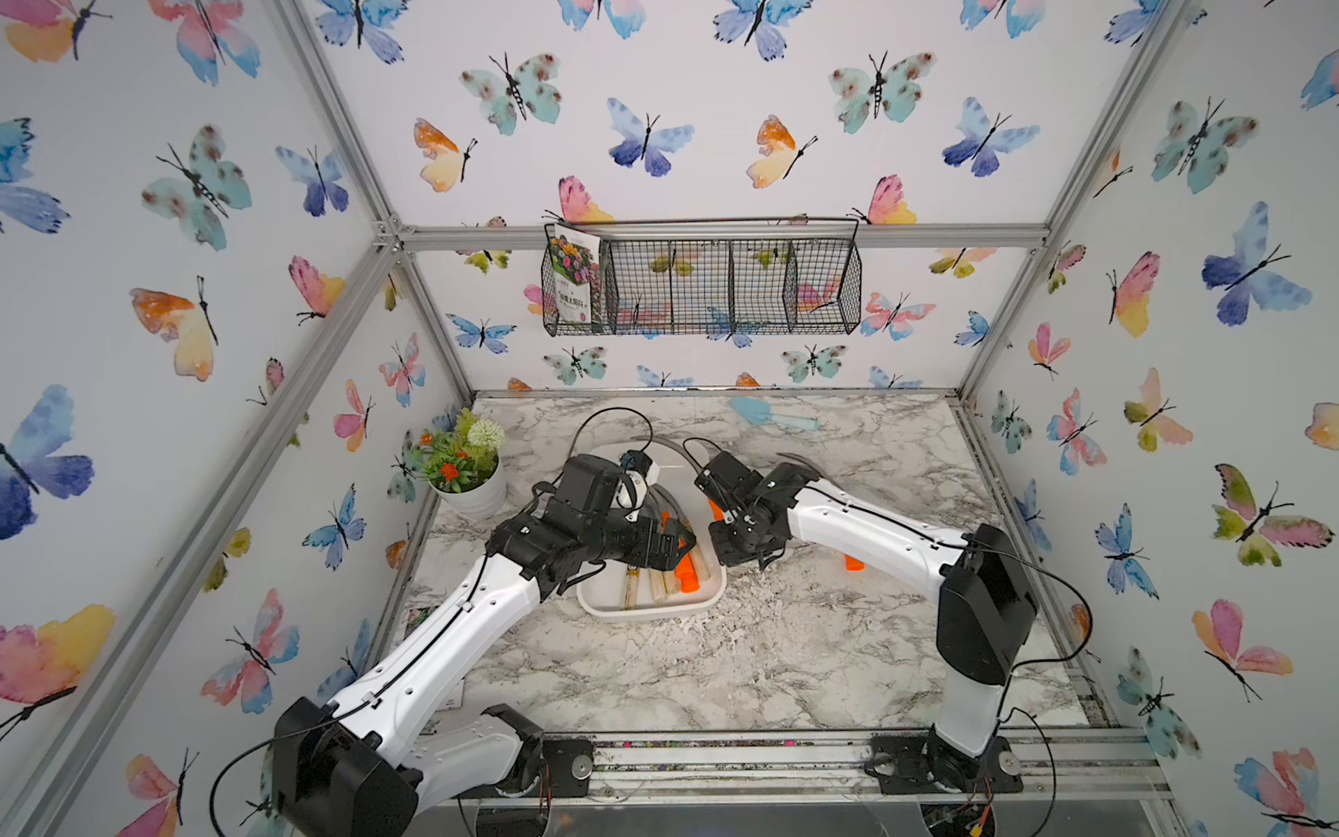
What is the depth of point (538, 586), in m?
0.520
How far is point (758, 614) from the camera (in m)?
0.902
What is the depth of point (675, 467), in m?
0.729
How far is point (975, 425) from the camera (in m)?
1.242
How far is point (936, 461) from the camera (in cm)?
111.3
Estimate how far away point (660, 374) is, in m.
1.259
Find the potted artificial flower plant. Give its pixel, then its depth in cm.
(463, 468), 91.6 cm
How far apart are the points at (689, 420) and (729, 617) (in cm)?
45.6
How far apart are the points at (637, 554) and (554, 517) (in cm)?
13.4
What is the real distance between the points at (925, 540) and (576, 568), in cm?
36.1
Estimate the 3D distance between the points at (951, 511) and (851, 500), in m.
0.581
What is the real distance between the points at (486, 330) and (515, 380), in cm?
14.8
